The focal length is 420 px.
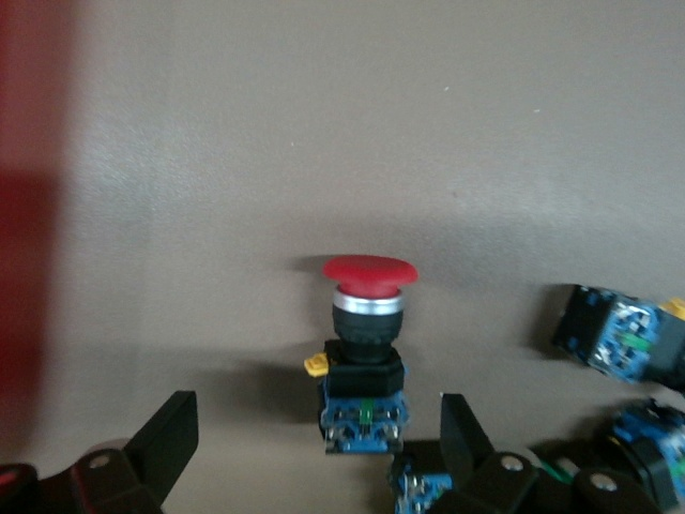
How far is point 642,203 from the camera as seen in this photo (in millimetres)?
200

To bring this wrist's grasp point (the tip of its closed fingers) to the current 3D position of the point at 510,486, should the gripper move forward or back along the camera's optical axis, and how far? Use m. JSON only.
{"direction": "back", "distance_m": 0.068}

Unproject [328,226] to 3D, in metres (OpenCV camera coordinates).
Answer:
(-0.008, -0.016, 0.184)

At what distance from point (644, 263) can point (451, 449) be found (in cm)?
14.5

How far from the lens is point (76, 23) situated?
6.40 inches

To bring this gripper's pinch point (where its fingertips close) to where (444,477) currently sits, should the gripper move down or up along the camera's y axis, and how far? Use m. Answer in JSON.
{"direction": "down", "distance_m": 0.030}

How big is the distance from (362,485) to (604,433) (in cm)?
12.3

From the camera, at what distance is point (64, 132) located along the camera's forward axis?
16.6 cm

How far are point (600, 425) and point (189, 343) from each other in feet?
0.681

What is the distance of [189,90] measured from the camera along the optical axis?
0.562 feet

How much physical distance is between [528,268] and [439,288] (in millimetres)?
44

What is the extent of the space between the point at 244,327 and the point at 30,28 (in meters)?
0.145

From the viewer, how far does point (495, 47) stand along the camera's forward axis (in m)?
0.183

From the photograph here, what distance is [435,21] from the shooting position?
7.06 inches

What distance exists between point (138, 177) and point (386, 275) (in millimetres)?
111

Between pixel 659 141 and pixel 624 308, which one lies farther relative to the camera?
pixel 659 141

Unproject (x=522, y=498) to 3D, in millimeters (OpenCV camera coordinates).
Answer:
(40, 53, 93)

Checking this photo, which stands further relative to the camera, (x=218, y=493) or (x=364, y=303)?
(x=218, y=493)

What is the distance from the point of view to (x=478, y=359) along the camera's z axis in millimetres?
200

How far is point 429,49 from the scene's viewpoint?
18.0 centimetres

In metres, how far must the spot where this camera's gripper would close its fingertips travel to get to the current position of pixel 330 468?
0.050

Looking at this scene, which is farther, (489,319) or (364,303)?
(489,319)

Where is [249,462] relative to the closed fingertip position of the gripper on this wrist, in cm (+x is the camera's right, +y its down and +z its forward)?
(-3.4, 3.1, 2.8)

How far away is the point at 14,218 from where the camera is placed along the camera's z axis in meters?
0.168

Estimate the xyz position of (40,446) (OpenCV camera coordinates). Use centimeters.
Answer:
(-13.4, 8.1, 18.0)
